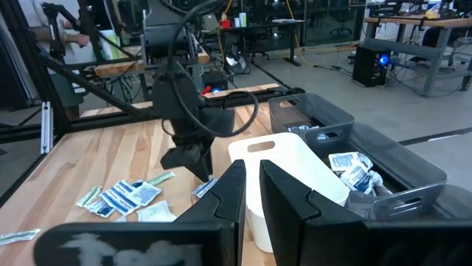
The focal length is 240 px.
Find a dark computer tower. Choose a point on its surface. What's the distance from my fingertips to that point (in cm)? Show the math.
Where the fingertips would meet: pixel (258, 173), depth ≈ 10.9 cm
Dark computer tower: pixel (372, 58), depth ≈ 293.0 cm
Forward = object depth - fingertip depth = 293.0 - 10.9 = 282.1 cm
Right of the fingertips ≈ 169.0 cm
Down from the fingertips ≈ -93.1 cm
Distance = sqrt(forward^2 + right^2 + down^2) = sqrt(282.1^2 + 169.0^2 + (-93.1)^2) = 341.8 cm
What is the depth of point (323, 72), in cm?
381.0
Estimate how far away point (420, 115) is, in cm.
232.9
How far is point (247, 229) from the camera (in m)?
0.371
